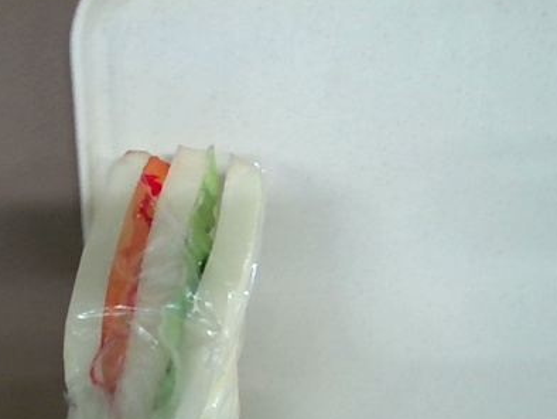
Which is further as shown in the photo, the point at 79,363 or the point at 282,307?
the point at 282,307

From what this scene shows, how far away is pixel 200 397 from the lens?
120 millimetres

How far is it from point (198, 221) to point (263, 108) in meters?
0.075

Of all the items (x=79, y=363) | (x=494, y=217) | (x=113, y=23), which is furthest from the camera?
(x=494, y=217)

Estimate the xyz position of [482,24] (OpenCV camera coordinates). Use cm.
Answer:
(7.3, -6.6, 21.4)

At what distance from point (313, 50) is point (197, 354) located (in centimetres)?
12.9

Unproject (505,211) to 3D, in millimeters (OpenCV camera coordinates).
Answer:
(87, 1, 222)

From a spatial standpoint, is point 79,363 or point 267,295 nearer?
point 79,363

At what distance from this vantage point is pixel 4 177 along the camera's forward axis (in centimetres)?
20.4

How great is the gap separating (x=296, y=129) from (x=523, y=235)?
0.098m

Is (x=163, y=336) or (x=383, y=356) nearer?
(x=163, y=336)

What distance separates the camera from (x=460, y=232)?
0.725ft

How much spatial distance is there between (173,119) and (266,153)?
0.037m

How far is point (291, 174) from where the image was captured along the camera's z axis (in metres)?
0.213

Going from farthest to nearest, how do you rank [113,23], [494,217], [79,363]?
[494,217] > [113,23] > [79,363]

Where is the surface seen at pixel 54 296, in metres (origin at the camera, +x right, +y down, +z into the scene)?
(-0.091, 0.035, 0.211)

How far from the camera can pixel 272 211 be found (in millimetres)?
213

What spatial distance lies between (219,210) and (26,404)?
13.4 cm

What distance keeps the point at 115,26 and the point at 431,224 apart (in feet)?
0.460

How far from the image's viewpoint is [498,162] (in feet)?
0.720

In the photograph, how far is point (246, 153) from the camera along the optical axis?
0.210m

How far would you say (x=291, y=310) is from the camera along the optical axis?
0.715ft

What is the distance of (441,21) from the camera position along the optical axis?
212 millimetres
